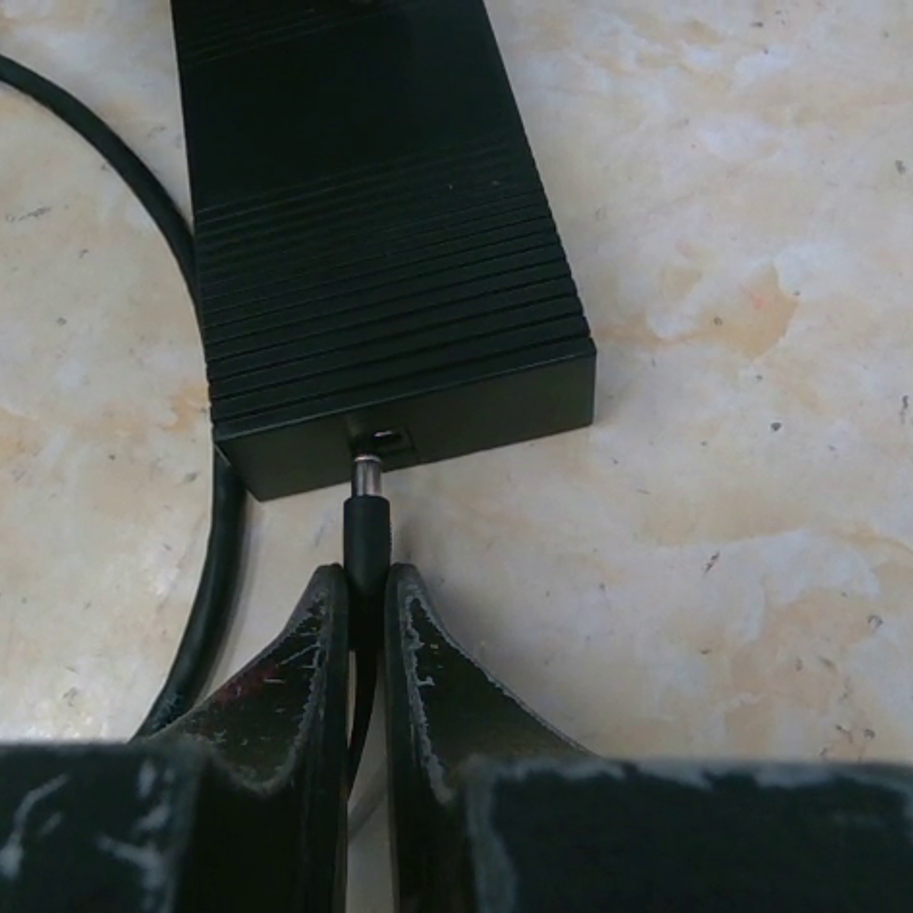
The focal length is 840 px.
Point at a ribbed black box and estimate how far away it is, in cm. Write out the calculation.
Location: (394, 327)
Edge pixels: (198, 252), (546, 205)
Span in the image = √((546 − 198)² + (252 − 205)²) = 351 px
Actual span ≈ 6.4 cm
Distance = focal length × actual span ÷ span in the image = 840 × 6.4 ÷ 351 = 15.3 cm
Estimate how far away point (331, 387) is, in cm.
14.1
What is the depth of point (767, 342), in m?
0.160
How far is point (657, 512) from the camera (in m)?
0.151
